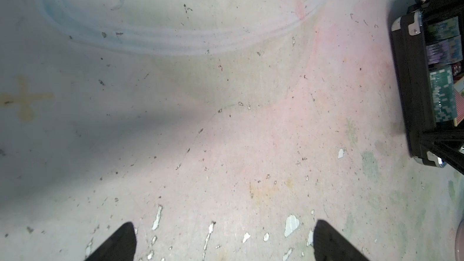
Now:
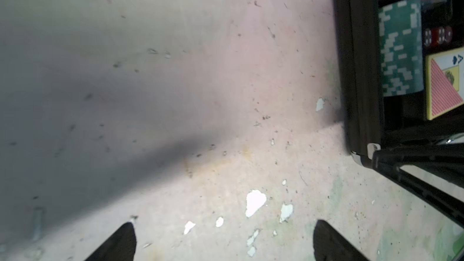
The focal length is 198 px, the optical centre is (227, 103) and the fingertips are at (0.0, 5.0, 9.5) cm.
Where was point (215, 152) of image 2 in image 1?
[269, 181]
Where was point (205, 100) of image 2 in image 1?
[267, 141]
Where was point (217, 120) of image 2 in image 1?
[273, 157]
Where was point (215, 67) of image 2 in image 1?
[276, 118]
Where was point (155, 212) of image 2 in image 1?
[226, 220]
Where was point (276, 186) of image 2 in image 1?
[306, 215]
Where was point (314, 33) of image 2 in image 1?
[340, 100]
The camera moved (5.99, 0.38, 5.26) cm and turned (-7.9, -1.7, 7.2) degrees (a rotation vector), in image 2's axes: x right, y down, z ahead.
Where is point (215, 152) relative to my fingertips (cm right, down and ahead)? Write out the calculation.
Match in image 1: (269, 181)
Lens distortion: small
Corrected for the turn = (269, 181) rotated by (7.9, 1.7, -7.2) degrees = (281, 145)
Disparity in x = 281 - 215 = 66 px
Pixels from centre = 281 - 227 = 54 px
Depth = (focal length * move right - pixels from centre * move ahead) / disparity = (198 * 5.99 - 54 * 5.26) / 66 = (1186.02 - 284.04) / 66 = 901.98 / 66 = 13.7 cm
Right of the camera: about -0.8 cm
Down from the camera: about 3.2 cm
From the fingertips = (right, down, depth) - fingertips = (-0.8, 3.2, 13.7) - (0.0, 5.0, 9.5) = (-0.8, -1.8, 4.2) cm
Between the fingers? no
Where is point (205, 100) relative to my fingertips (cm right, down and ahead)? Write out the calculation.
Match in image 1: (267, 141)
Lens distortion: small
Corrected for the turn = (267, 141) rotated by (7.9, 1.7, -7.2) degrees = (275, 108)
Disparity in x = 275 - 205 = 70 px
Pixels from centre = 275 - 227 = 48 px
Depth = (focal length * move right - pixels from centre * move ahead) / disparity = (198 * 5.99 - 48 * 5.26) / 70 = (1186.02 - 252.48) / 70 = 933.54 / 70 = 13.3 cm
Right of the camera = (x - centre x) * depth / focal length = (205 - 227) * 13.3 / 198 = -1.5 cm
Down from the camera = (y - centre y) * depth / focal length = (100 - 103) * 13.3 / 198 = -0.2 cm
From the fingertips = (right, down, depth) - fingertips = (-1.5, -0.2, 13.3) - (0.0, 5.0, 9.5) = (-1.5, -5.2, 3.8) cm
Between the fingers? no
